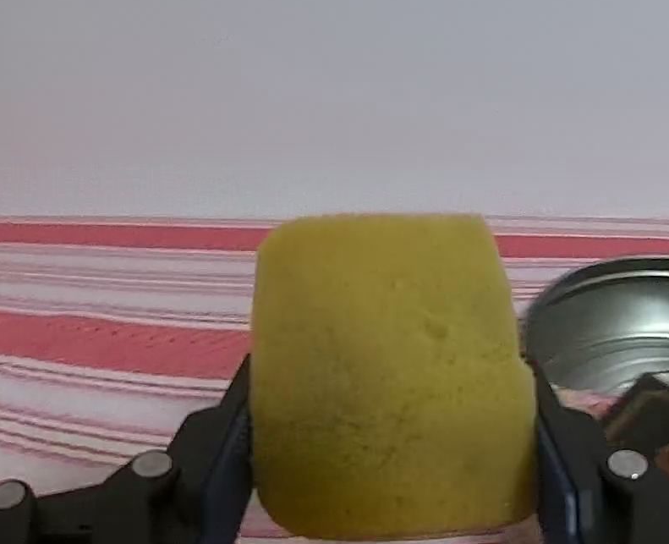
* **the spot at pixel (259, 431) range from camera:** 97 mm.
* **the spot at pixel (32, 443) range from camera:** 235 mm.
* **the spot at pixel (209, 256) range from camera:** 441 mm.
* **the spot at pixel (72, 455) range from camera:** 232 mm.
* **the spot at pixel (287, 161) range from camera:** 504 mm.
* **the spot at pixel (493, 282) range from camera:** 106 mm.
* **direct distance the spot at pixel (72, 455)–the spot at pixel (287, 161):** 350 mm.
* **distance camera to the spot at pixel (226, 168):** 504 mm.
